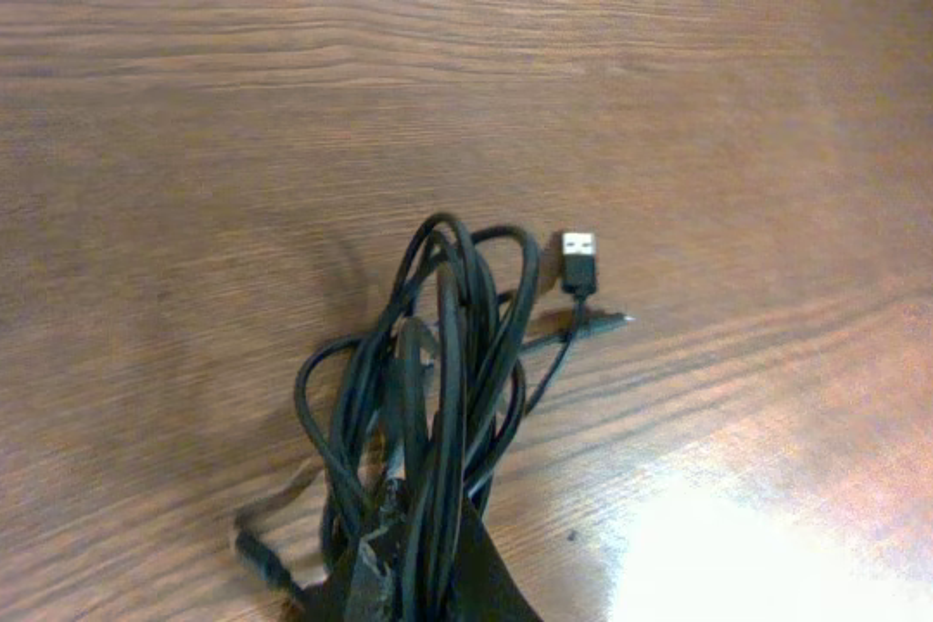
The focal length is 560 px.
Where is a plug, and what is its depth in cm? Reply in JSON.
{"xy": [577, 242], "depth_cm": 25.0}
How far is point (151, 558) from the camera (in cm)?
16.2
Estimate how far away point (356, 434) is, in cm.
18.7
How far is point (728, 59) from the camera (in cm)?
32.9
